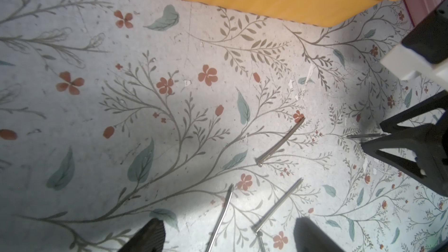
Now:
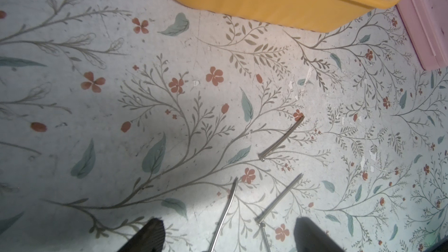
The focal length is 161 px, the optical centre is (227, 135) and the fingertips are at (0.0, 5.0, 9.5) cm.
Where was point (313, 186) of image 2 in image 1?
[313, 191]
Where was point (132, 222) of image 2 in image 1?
[118, 235]
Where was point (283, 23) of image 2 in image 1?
[283, 17]
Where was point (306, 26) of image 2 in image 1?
[308, 20]
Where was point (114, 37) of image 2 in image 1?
[93, 32]
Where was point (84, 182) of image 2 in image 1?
[63, 194]
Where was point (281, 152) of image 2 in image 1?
[280, 156]
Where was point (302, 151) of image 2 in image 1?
[302, 154]
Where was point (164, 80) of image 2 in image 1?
[151, 80]
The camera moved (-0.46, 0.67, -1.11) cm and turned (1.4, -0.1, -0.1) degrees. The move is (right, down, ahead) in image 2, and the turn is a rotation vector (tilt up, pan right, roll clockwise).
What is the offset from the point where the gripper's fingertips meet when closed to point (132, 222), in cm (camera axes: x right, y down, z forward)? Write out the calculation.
In image 1: (118, 235)
Lens distortion: small
Corrected for the turn = (118, 235) rotated by (-1.4, 0.1, 0.1) degrees = (117, 240)
Shift in y = 240 - 222 = 18 px
Pixels from centre = 240 - 135 = 105 px
Depth = (focal length * move down - pixels from centre * move ahead) / shift = (161 * 0.67 - 105 * (-1.11)) / 18 = (107.87 - (-116.55)) / 18 = 224.42 / 18 = 12.5 cm
Right of the camera: about -7.4 cm
Down from the camera: about 6.3 cm
From the fingertips = (right, down, depth) - fingertips = (-7.4, 6.3, 12.5) - (0.0, 5.0, 9.5) = (-7.4, 1.3, 3.0) cm
Between the fingers? no
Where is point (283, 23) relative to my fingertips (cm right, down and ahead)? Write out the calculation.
In image 1: (283, 17)
Lens distortion: small
Corrected for the turn = (283, 17) rotated by (-1.4, 0.1, 0.1) degrees = (283, 23)
Shift in x = 283 - 283 = 0 px, too small to triangulate
Estimated depth: about 16.9 cm
Right of the camera: about 5.9 cm
Down from the camera: about -11.0 cm
From the fingertips = (right, down, depth) - fingertips = (5.9, -11.0, 16.9) - (0.0, 5.0, 9.5) = (5.9, -16.0, 7.4) cm
Between the fingers? no
